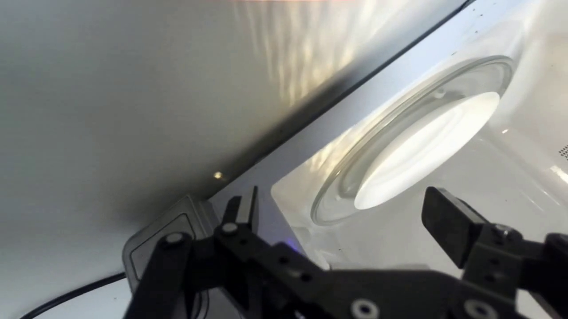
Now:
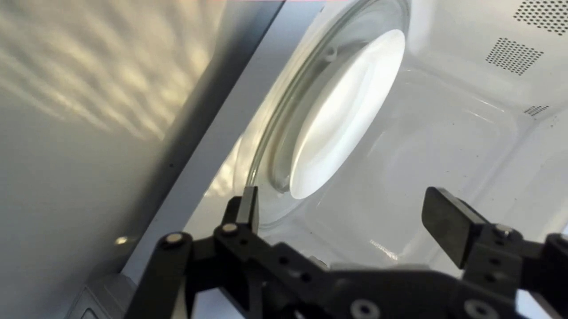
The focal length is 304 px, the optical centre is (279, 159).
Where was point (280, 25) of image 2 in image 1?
[417, 53]
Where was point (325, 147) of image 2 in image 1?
[389, 173]
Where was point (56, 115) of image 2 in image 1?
[256, 53]
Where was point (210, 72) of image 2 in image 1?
[346, 70]
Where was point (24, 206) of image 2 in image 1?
[198, 110]
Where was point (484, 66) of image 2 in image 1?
[554, 156]
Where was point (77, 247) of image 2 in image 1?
[195, 163]
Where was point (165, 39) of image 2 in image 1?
[339, 32]
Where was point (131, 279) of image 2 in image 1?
[216, 207]
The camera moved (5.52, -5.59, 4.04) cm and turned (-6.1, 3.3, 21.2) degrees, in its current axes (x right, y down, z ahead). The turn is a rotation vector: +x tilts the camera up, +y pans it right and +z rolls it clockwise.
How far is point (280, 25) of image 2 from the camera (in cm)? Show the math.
Same point in image 1: (417, 53)
Lens distortion: small
Corrected for the turn = (417, 53) rotated by (6.1, -3.3, -21.2) degrees = (349, -23)
Shift in x = 349 - 280 = 69 px
Pixels from centre = 349 - 279 = 70 px
Depth = (focal length * move right - pixels from centre * move ahead) / shift = (304 * 5.52 - 70 * 4.04) / 69 = (1678.08 - 282.8) / 69 = 1395.28 / 69 = 20.2 cm
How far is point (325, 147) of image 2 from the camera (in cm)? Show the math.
Same point in image 1: (389, 173)
Lens distortion: small
Corrected for the turn = (389, 173) rotated by (6.1, -3.3, -21.2) degrees = (362, 104)
Shift in y = 104 - 147 = -43 px
Pixels from centre = 104 - 159 = -55 px
Depth = (focal length * move down - pixels from centre * move ahead) / shift = (304 * (-5.59) - (-55) * 4.04) / (-43) = (-1699.36 - (-222.2)) / (-43) = -1477.16 / (-43) = 34.4 cm
